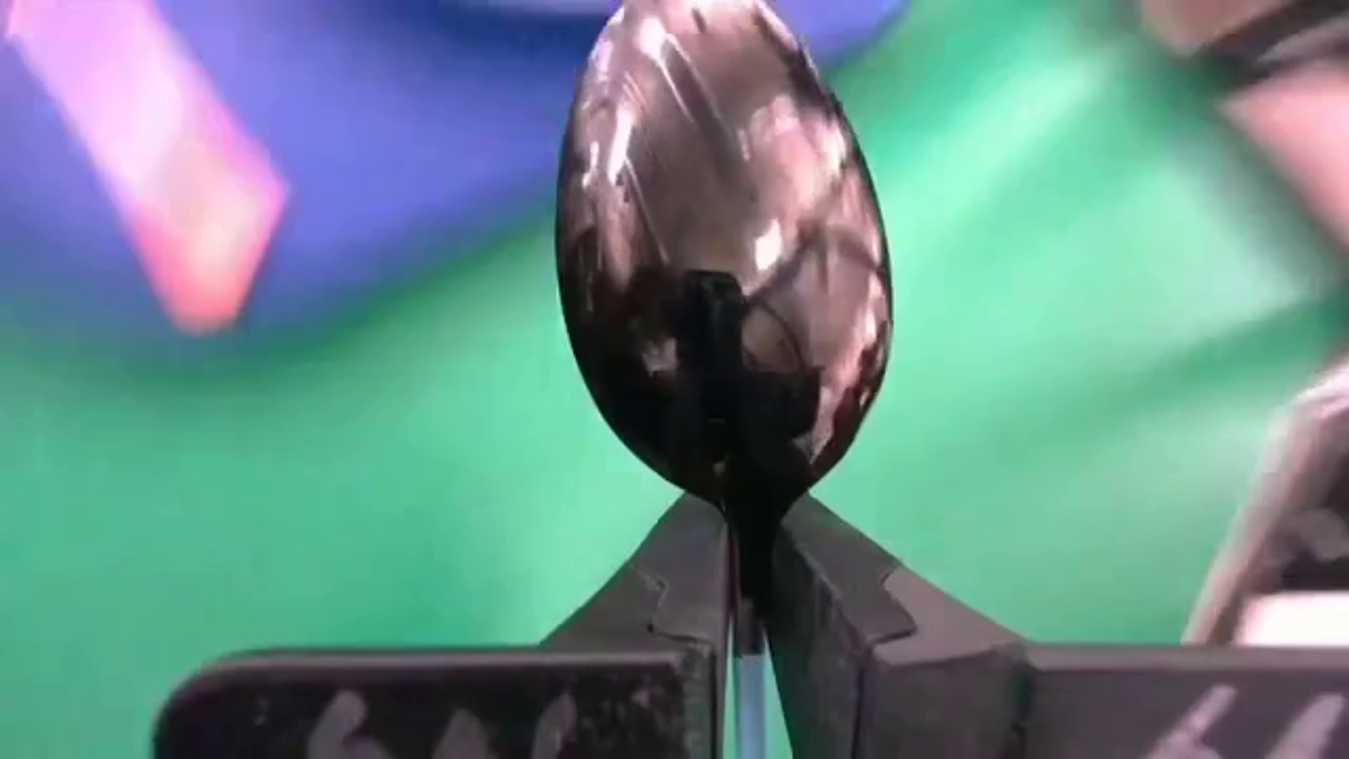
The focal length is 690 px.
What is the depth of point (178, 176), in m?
0.21
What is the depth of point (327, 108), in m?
0.23
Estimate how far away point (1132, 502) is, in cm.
33.3
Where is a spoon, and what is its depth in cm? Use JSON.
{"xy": [724, 256], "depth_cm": 8.1}
